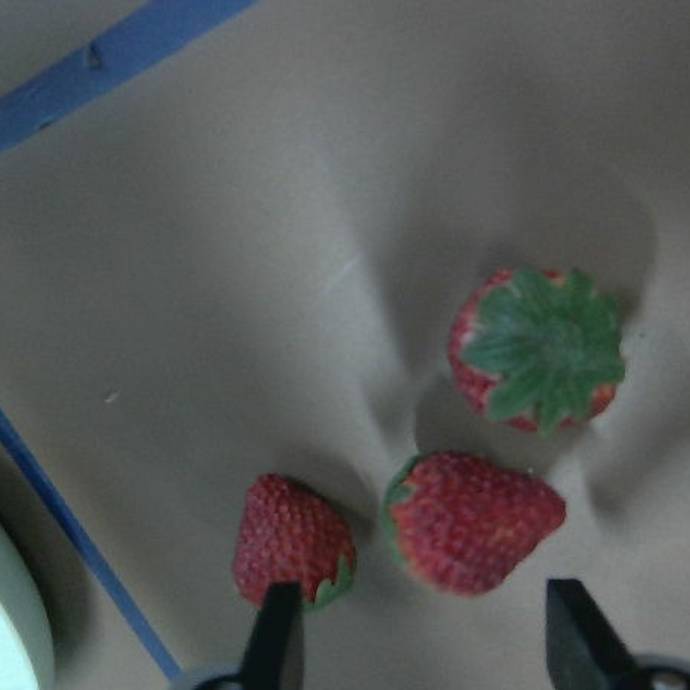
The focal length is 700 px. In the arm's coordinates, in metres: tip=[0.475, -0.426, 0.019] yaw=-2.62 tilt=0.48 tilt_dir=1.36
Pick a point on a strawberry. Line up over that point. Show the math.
Strawberry: at (463, 518)
Where the gripper would land: (450, 546)
Error right in the picture ≈ 0.009 m
Error up in the picture ≈ 0.031 m
Picture right, in the arm's axes = (cos(yaw), sin(yaw)) = (cos(-2.62), sin(-2.62)) = (-0.867, -0.498)
Picture up, in the arm's axes = (-sin(yaw), cos(yaw)) = (0.498, -0.867)
Move = error right * picture right + error up * picture up = 0.009 * (-0.867, -0.498) + 0.031 * (0.498, -0.867) = (0.008, -0.031) m
Target = tip + move = (0.475, -0.426) + (0.008, -0.031) = (0.483, -0.457) m
Distance to move = sqrt(0.008^2 + (-0.031)^2) = 0.032 m
Lined up before the move (within 0.02 m)? 0.032 >= 0.02, so no
